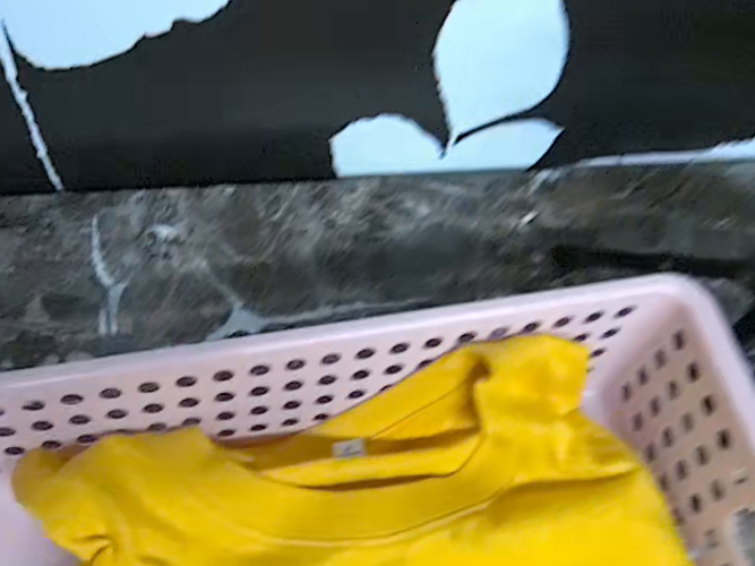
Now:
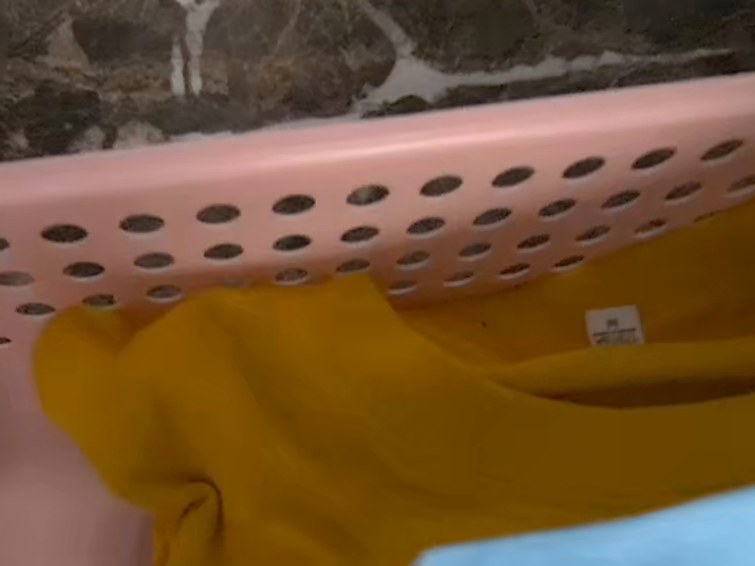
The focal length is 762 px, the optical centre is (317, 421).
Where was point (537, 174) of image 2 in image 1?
[272, 369]
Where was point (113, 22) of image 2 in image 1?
[65, 296]
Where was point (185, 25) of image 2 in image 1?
[107, 296]
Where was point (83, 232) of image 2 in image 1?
[43, 405]
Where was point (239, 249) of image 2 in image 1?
[125, 413]
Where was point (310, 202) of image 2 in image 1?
[158, 386]
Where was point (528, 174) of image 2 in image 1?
[268, 369]
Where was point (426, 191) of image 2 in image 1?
[218, 379]
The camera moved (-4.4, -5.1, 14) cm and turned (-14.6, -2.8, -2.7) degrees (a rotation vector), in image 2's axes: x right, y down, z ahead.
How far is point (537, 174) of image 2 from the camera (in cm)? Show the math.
Same point in image 1: (272, 369)
Lens distortion: small, but non-square pixels can throw off triangulation
Depth by eye ≈ 15.1 cm
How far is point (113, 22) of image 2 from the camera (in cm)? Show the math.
Same point in image 1: (65, 296)
Lens distortion: small, but non-square pixels can throw off triangulation
Depth by eye ≈ 22.9 cm
